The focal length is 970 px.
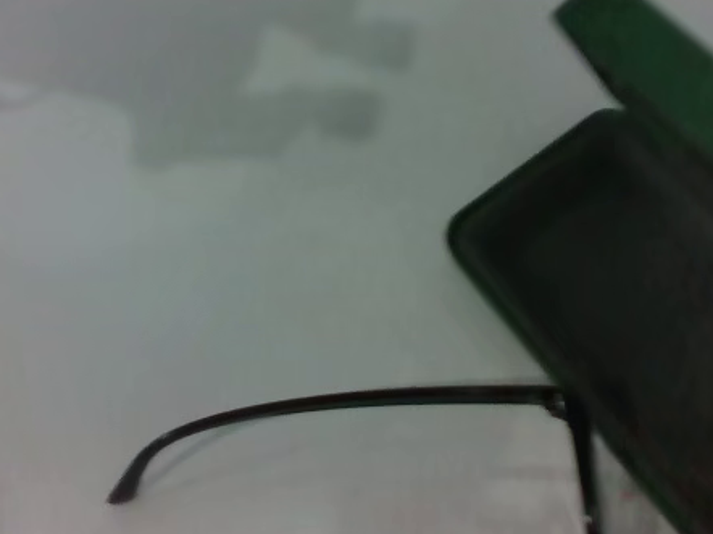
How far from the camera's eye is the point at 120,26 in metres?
0.336

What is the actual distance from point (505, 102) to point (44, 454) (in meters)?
0.170

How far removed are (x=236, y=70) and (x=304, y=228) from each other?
0.205ft

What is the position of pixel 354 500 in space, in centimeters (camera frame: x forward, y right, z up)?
(26.3, -0.1, -6.2)

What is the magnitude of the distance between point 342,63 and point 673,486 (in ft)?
0.524

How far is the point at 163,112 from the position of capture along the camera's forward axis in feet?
1.055

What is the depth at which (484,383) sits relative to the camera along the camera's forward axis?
0.863 ft

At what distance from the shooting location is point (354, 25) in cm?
31.3

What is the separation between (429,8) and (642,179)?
0.306 feet

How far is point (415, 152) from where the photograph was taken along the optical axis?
29.6 cm

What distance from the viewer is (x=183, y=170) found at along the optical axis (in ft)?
1.027

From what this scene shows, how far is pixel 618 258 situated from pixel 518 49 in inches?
3.11

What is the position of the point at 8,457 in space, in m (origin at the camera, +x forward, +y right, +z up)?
(0.286, -0.101, -0.055)

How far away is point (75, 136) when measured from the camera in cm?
32.4

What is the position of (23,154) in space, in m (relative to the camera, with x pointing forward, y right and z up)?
(0.325, -0.111, 0.038)

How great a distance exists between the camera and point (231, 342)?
285 mm

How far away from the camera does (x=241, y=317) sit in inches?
11.33

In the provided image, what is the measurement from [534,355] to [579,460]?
2.8 centimetres
